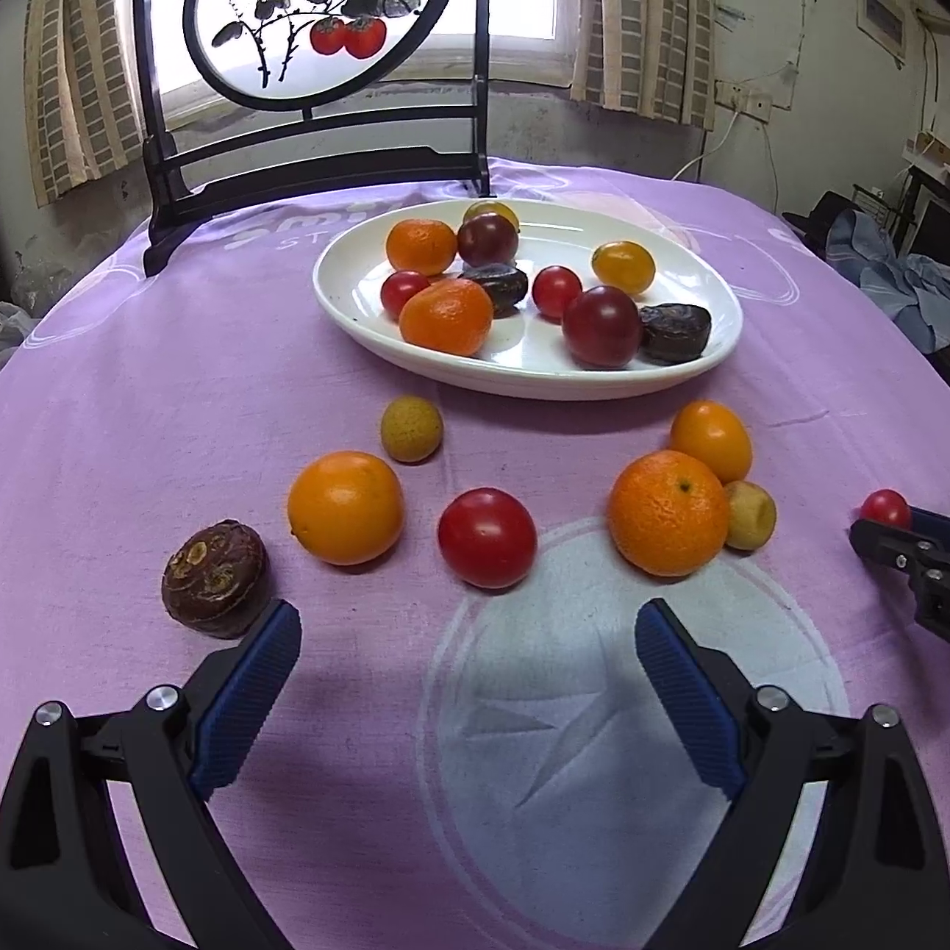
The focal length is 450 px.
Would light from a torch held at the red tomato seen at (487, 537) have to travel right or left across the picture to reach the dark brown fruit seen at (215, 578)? left
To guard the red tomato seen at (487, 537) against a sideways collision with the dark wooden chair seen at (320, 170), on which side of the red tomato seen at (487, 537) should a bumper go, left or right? left
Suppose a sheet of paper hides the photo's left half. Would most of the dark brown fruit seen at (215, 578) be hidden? yes
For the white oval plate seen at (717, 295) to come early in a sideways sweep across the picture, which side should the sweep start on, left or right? right
